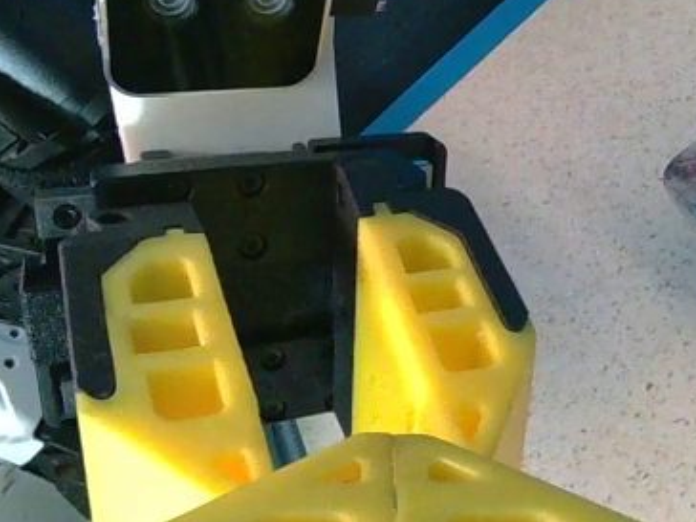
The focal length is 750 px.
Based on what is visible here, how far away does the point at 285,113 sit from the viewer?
17.2 cm

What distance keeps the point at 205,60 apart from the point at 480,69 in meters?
0.558

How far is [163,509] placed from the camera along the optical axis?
0.362ft

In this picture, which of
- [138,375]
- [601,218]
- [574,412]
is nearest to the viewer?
[138,375]

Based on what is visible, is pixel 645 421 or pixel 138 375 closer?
pixel 138 375

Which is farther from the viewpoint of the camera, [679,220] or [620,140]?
[620,140]

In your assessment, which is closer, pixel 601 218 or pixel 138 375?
pixel 138 375

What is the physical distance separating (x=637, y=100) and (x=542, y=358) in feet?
0.673

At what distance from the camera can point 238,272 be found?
0.172 metres

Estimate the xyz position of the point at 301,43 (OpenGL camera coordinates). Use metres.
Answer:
(-0.010, 0.046, -0.156)

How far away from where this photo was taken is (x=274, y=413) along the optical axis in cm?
18.7

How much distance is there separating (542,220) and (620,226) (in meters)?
0.062

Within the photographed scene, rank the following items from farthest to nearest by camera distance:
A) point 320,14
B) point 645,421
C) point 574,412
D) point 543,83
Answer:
1. point 543,83
2. point 574,412
3. point 645,421
4. point 320,14

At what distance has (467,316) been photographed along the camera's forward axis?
0.136 m

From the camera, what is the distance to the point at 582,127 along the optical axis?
0.530 metres

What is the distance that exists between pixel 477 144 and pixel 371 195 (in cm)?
46.4

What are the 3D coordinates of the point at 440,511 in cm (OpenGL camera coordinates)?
(0.9, -2.3, -7.2)

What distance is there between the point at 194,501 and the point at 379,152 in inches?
3.95

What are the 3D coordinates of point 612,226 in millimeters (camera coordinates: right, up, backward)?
(163, 21, -453)

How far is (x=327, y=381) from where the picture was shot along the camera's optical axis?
188 millimetres

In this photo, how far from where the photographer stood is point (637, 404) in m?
0.373

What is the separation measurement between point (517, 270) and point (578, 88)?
0.169 meters

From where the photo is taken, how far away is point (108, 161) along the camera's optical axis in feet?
0.747
